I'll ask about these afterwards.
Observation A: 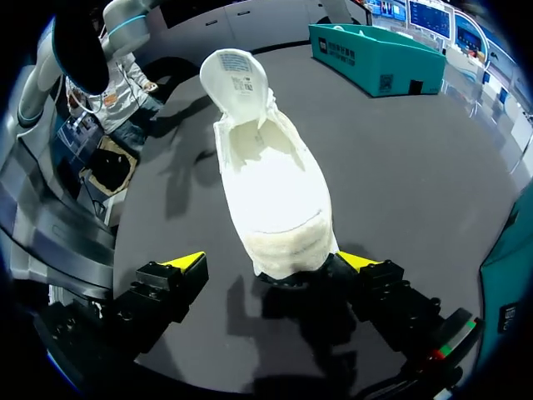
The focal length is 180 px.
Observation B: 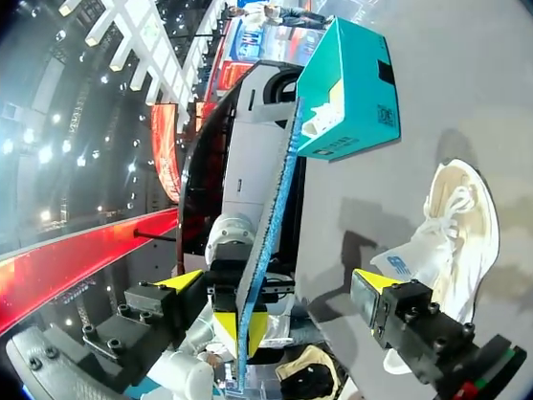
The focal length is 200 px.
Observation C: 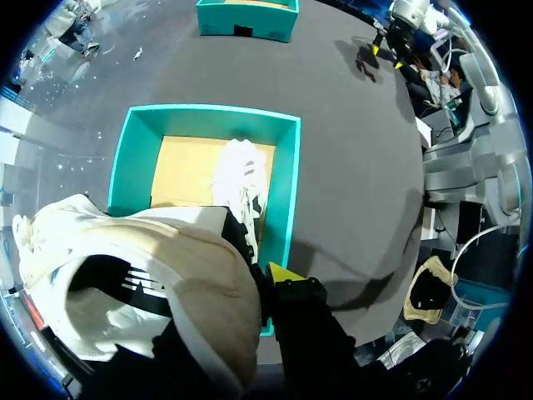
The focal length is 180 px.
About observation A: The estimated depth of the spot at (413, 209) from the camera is 17.4 cm.
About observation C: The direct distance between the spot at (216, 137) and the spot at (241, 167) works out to 11.8 cm.
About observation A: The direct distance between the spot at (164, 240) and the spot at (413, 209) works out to 36.0 cm.
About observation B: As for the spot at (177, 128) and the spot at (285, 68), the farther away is the spot at (177, 128).
